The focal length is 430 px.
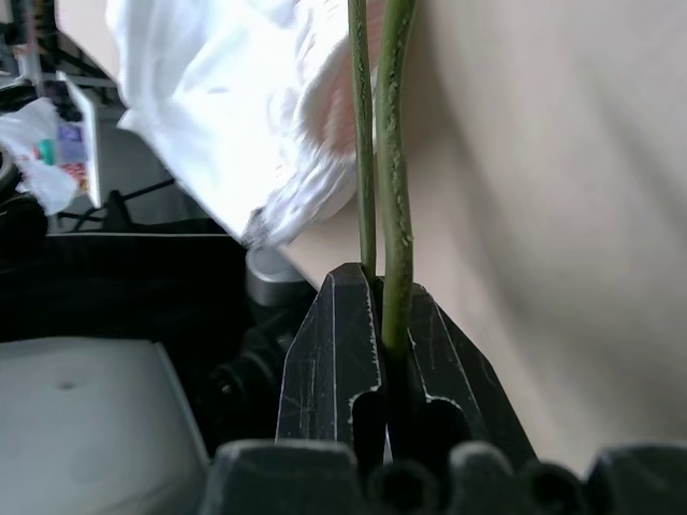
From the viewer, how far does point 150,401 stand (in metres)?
0.265

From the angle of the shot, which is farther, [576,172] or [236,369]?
[236,369]

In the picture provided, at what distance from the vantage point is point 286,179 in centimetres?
13.9

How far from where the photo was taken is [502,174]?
10.4 cm

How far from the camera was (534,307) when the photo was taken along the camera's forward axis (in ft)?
0.345

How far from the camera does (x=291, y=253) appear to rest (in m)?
0.191

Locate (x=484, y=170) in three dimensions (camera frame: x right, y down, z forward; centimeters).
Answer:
(3.7, -2.2, 10.8)

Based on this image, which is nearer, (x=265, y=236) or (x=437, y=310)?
(x=437, y=310)

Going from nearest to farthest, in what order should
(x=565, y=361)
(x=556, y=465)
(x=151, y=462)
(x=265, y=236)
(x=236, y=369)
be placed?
1. (x=556, y=465)
2. (x=565, y=361)
3. (x=265, y=236)
4. (x=151, y=462)
5. (x=236, y=369)

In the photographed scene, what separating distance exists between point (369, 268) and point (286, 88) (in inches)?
3.92

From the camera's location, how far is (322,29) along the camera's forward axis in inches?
5.32

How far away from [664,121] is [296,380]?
83 millimetres

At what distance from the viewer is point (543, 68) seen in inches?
3.69

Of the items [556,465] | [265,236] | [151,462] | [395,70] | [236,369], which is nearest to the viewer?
[556,465]

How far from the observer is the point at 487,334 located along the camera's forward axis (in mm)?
117

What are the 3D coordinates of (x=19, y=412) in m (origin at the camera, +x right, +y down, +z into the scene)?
(-0.178, 0.087, 0.235)

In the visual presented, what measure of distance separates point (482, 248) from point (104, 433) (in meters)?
0.237

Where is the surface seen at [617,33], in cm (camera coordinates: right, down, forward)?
(5.5, -4.4, 8.3)

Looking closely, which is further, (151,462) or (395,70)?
(151,462)

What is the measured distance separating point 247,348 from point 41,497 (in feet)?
0.530

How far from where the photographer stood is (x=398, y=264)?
0.217 ft

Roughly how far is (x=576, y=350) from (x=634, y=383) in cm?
1.3

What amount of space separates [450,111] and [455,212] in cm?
2.7
